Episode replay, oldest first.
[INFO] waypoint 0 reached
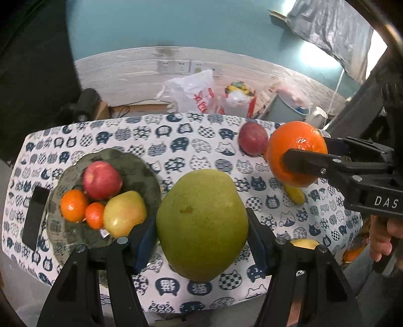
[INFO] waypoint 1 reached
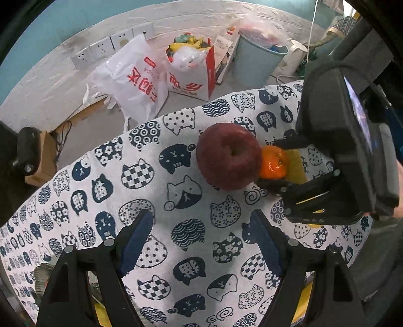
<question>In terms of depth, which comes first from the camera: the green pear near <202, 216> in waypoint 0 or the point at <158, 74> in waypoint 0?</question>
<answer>The green pear near <202, 216> in waypoint 0</answer>
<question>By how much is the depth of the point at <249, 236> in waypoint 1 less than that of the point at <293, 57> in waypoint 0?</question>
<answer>42.8 cm</answer>
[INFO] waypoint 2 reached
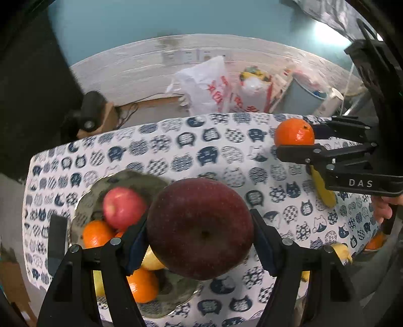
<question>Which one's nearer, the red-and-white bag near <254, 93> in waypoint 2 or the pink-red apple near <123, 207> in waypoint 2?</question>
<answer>The pink-red apple</answer>
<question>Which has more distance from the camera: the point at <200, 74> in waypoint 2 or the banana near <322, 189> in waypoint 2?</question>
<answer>The point at <200, 74> in waypoint 2</answer>
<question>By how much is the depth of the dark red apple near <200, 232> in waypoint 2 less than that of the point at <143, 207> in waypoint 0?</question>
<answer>14.6 cm</answer>
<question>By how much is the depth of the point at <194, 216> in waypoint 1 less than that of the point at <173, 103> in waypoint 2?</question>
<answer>67.0 cm</answer>
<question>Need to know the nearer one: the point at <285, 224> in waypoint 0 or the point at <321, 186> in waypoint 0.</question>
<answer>The point at <285, 224> in waypoint 0</answer>
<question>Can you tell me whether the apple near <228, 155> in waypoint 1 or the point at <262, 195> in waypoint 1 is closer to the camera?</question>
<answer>The apple near <228, 155> in waypoint 1</answer>
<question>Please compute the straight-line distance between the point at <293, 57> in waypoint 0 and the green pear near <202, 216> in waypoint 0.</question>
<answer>103.6 cm</answer>
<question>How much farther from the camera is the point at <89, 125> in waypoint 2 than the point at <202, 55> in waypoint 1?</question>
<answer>19.9 cm</answer>
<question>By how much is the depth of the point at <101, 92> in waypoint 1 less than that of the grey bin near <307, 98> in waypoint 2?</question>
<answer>18.8 cm</answer>
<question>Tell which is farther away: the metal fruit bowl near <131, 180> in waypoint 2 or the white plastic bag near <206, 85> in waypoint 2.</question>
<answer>The white plastic bag</answer>
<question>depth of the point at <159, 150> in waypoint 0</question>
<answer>31.9 cm</answer>
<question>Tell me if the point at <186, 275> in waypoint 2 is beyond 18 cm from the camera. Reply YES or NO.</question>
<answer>NO</answer>
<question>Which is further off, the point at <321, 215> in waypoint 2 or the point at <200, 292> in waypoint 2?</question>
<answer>The point at <321, 215> in waypoint 2</answer>
